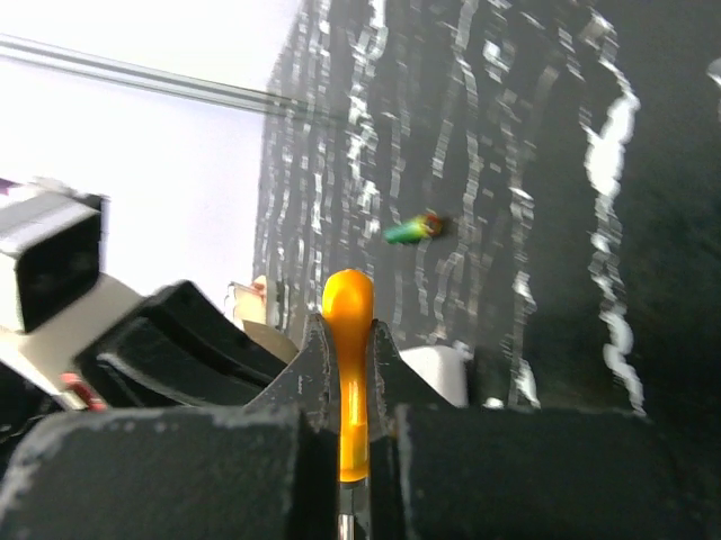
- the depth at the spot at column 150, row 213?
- The distance from the camera to the spot at column 150, row 213 is 77.0 centimeters.
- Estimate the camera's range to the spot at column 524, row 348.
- The distance between the lens and the spot at column 524, row 348 is 15.7 centimeters.
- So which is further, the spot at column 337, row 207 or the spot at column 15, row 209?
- Comparing the spot at column 15, row 209 and the spot at column 337, row 207, the more distant object is the spot at column 337, row 207.
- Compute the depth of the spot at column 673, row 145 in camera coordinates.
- Seen from the camera, the spot at column 673, row 145 lies at a depth of 11.4 centimeters.
